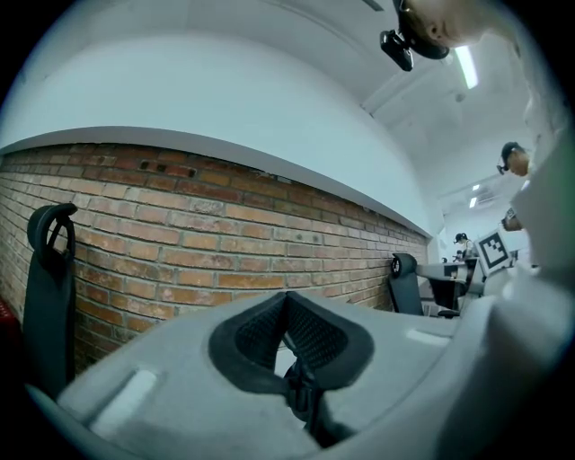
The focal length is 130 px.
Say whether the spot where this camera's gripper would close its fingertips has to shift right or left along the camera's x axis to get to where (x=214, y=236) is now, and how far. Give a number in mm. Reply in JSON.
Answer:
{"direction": "left", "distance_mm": 242}

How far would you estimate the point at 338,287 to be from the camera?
0.59 meters

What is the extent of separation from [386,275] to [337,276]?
532 millimetres

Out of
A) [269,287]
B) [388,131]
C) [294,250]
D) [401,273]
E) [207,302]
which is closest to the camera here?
[207,302]

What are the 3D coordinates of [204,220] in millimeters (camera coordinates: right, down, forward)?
(-268, -25, 401)

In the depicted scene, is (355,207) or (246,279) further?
(355,207)

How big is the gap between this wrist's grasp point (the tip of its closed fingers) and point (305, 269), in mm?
440

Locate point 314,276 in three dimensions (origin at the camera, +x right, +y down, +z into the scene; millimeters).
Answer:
(117, 202, 545)

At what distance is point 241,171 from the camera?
0.49 m

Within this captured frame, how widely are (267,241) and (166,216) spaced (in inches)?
13.76

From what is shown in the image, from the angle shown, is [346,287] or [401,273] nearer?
[346,287]

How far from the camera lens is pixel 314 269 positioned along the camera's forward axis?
0.55 meters

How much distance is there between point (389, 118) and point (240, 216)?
251.6cm

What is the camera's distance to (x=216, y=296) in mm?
368

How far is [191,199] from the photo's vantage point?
392 millimetres

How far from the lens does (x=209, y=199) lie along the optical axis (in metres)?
0.42

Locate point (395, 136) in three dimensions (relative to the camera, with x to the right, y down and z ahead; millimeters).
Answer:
(1851, -1574, 1669)

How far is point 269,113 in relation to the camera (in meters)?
0.45

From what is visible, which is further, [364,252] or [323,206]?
[364,252]

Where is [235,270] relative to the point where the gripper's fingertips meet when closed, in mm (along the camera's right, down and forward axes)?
(-174, 85, 304)

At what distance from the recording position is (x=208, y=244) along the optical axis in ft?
1.29

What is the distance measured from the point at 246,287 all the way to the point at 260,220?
240 millimetres

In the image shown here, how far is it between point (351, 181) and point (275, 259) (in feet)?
1.60

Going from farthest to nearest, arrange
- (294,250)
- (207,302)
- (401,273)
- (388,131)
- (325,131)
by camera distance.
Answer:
(388,131), (401,273), (325,131), (294,250), (207,302)

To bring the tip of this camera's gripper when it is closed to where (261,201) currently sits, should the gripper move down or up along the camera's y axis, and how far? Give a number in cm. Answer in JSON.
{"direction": "up", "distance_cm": 15.5}

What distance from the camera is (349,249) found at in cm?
67.5

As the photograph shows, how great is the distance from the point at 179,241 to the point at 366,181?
86.8cm
